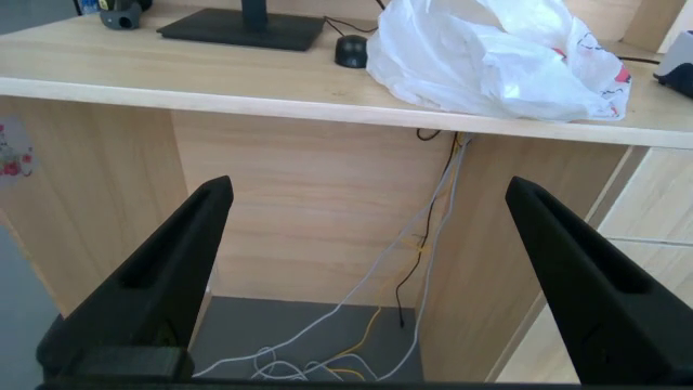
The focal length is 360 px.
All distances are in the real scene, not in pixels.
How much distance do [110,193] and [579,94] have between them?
2.652 ft

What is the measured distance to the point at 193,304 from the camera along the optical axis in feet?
0.319

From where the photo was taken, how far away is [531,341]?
2.057 ft

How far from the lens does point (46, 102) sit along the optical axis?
1.831 feet

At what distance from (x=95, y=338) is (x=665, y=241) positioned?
2.068ft

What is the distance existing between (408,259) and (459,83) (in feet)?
2.919

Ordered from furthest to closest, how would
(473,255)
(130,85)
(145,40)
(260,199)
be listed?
(260,199) → (473,255) → (145,40) → (130,85)

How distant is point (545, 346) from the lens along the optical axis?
2.073 feet

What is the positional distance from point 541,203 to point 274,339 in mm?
1261

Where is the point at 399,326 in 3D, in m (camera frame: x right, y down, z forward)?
(0.211, 0.435, 1.294)

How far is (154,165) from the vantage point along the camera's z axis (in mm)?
878

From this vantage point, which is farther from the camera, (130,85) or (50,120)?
(50,120)

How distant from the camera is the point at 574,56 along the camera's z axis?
0.444 meters

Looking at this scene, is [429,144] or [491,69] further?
[429,144]

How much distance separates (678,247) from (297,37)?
63.5 centimetres

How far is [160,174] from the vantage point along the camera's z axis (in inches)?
35.93

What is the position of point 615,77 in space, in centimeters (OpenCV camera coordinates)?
(32.2, -15.2, 40.9)

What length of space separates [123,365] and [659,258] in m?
0.649

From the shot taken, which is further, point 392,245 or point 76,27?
point 392,245

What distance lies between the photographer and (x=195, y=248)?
0.097m

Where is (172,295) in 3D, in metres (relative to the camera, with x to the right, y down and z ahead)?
(-0.040, 0.021, 0.084)

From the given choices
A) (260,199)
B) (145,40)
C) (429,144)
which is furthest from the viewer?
(260,199)

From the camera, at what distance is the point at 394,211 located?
108.1cm
